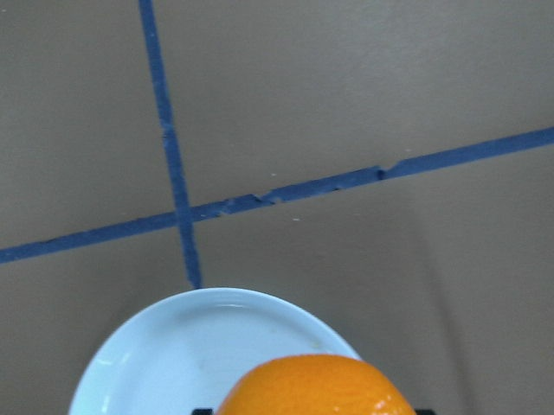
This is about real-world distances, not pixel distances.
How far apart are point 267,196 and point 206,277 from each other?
0.064 metres

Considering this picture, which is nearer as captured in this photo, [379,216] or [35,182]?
[379,216]

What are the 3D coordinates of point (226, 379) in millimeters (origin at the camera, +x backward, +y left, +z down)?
(-240, 31, 104)

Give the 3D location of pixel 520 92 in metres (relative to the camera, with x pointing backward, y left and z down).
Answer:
(-0.241, -0.147, -0.069)

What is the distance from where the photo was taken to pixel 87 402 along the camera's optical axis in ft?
0.786

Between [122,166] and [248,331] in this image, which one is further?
[122,166]

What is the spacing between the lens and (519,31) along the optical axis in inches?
9.70

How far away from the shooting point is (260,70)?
0.268 metres

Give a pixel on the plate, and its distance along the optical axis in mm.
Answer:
[174,347], 246 mm

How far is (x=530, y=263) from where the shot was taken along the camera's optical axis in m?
0.228

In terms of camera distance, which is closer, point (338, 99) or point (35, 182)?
point (338, 99)

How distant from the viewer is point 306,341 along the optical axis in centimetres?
23.3

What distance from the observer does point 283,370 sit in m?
0.148

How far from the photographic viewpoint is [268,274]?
0.248 metres

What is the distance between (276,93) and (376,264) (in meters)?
0.127

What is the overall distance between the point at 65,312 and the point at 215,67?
0.193 metres

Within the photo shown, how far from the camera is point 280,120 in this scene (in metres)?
0.261

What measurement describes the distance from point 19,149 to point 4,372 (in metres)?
0.153
